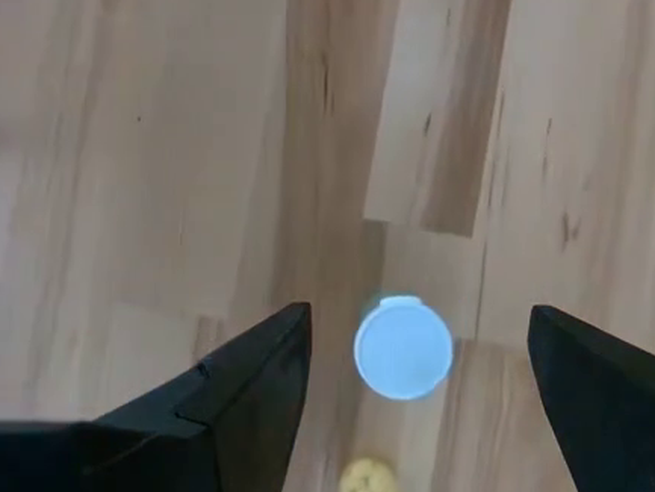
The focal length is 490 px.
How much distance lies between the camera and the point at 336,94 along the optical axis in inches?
7.86

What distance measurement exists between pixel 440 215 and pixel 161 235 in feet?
0.375

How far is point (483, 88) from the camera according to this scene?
0.195 metres

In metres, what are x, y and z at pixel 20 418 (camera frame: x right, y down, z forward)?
(-0.124, 0.070, 0.215)

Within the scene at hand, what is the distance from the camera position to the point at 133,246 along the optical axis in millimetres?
209

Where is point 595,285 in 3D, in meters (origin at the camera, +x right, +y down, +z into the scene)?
(0.113, 0.017, 0.195)

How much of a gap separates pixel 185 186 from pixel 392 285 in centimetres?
9.3

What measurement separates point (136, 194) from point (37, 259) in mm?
48

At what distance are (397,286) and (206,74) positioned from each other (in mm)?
115

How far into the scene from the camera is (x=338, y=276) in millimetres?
203

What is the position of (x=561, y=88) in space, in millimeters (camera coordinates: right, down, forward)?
(97, -65, 192)

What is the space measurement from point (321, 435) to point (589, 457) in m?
0.143

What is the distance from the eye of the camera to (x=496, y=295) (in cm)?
19.8

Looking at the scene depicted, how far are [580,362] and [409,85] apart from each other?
0.145 m

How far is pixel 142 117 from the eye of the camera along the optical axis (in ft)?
0.676

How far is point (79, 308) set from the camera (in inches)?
8.32

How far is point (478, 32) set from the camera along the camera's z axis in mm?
194

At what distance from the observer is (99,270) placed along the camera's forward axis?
21.0cm
